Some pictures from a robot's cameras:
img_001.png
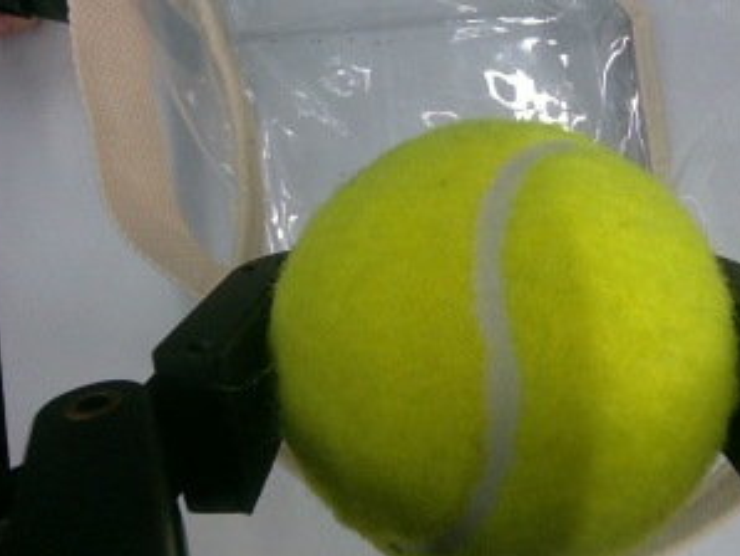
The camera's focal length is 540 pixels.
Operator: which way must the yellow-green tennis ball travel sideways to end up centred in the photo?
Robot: left
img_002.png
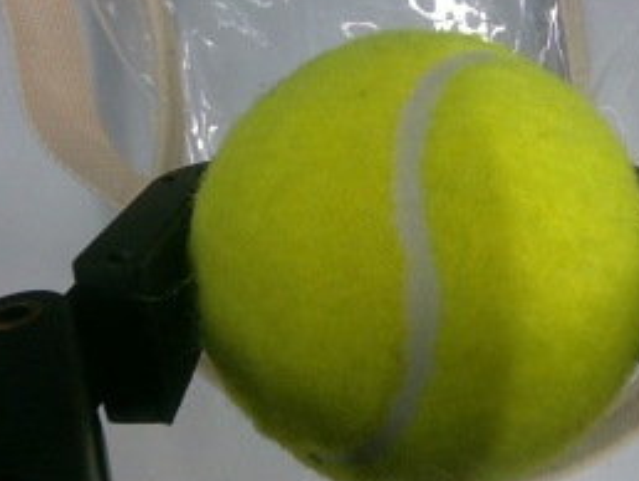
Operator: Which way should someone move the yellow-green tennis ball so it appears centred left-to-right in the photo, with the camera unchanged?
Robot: left
